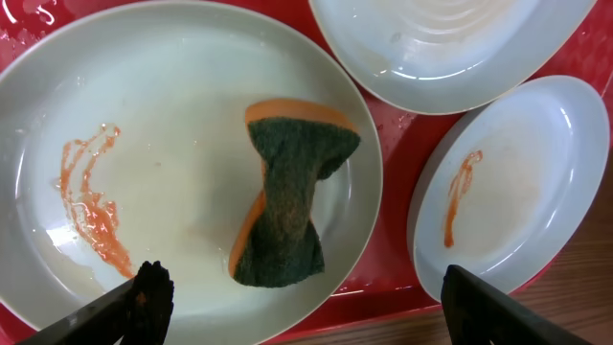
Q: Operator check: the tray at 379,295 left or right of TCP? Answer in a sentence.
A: Aligning the TCP with the tray at 379,295 requires a shift to the right.
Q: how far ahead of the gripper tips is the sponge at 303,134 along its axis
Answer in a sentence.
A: The sponge at 303,134 lies ahead of the gripper tips, along the gripper axis, by 5.7 cm.
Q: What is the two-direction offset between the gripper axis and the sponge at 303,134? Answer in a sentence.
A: Relative to where the gripper currently aims, the sponge at 303,134 lies 0.1 cm to the left and 2.8 cm up.
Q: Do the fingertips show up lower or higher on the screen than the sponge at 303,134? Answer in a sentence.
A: In the frame, the fingertips appear lower than the sponge at 303,134.
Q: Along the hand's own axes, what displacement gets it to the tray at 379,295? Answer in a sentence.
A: In the end effector's own frame, reaching the tray at 379,295 takes a move of 5.6 cm to the right, 11.8 cm down and 10.3 cm forward.
